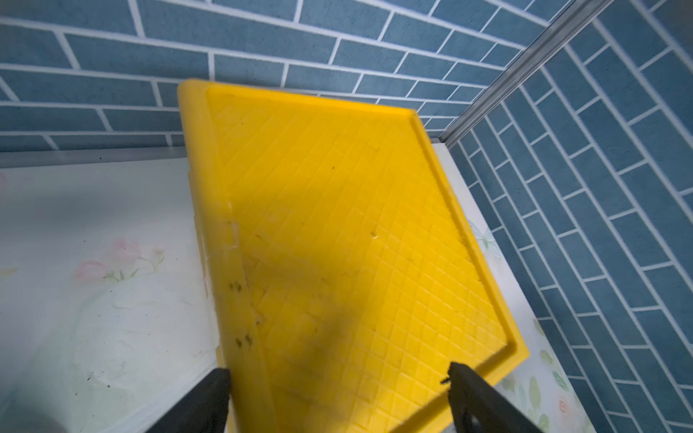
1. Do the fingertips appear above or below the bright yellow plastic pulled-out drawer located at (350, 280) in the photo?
below
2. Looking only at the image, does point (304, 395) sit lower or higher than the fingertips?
lower
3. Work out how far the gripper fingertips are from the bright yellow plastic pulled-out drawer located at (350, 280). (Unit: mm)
49 millimeters
